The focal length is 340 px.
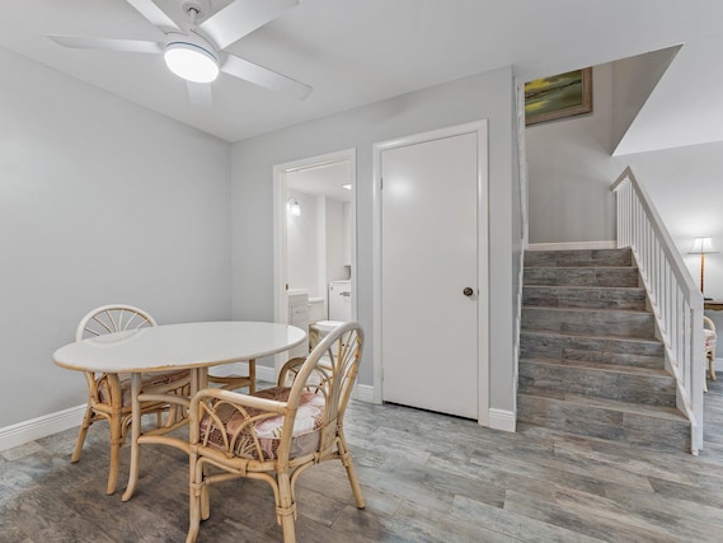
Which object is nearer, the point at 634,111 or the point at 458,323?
the point at 458,323

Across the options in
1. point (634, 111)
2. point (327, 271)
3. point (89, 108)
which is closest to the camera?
point (89, 108)

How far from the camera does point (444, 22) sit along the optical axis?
1.83 m

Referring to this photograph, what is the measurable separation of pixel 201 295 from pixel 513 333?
2.67 meters

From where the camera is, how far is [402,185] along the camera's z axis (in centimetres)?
258

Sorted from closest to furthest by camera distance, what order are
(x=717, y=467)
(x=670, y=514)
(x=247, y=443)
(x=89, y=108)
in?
(x=247, y=443), (x=670, y=514), (x=717, y=467), (x=89, y=108)

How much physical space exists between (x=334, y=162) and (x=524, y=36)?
1534 millimetres

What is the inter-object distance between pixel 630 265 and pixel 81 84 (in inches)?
190

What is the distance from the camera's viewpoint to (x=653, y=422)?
80.8 inches

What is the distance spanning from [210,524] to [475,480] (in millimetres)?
1232

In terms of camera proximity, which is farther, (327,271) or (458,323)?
(327,271)

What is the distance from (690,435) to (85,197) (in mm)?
4090

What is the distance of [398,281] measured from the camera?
8.54ft

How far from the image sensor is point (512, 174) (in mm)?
2294

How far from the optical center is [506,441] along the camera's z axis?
209 centimetres

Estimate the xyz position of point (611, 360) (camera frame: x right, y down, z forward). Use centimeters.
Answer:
(182, 65, 252)

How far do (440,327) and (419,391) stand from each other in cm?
50

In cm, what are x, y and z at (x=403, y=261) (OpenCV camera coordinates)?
(31, -8, 258)

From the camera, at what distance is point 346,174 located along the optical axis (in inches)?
171

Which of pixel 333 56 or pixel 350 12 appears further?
pixel 333 56

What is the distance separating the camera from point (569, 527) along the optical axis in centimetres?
140

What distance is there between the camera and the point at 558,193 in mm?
4404

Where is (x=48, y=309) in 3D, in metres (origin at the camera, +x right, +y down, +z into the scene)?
(-2.03, 0.25, 2.16)
